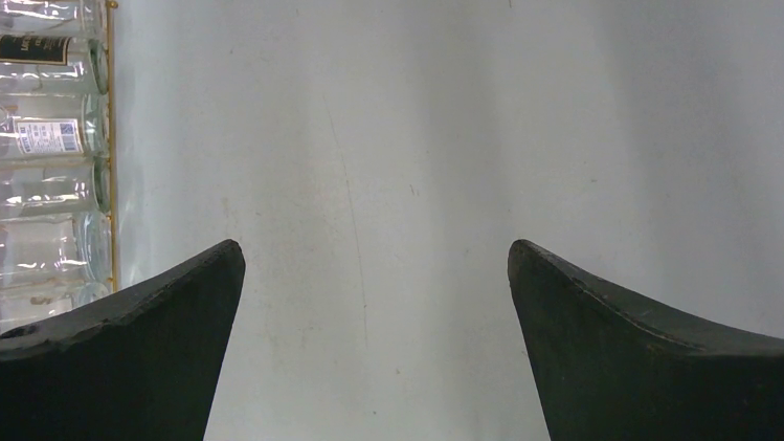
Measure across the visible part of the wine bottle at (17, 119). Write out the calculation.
Physical span ≈ 7.7 cm
Opposite edges: (17, 96), (17, 158)
Span in the image = 158 - 96 = 62 px
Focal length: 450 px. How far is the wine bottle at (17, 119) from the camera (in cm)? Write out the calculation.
Distance from the camera = focal length · physical span / span in the image = 450 · 7.7 / 62 = 55.9 cm
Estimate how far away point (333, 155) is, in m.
0.465
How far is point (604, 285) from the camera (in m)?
0.097
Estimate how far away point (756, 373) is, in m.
0.050
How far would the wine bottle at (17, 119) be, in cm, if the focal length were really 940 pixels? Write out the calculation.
Distance from the camera = focal length · physical span / span in the image = 940 · 7.7 / 62 = 116.7 cm
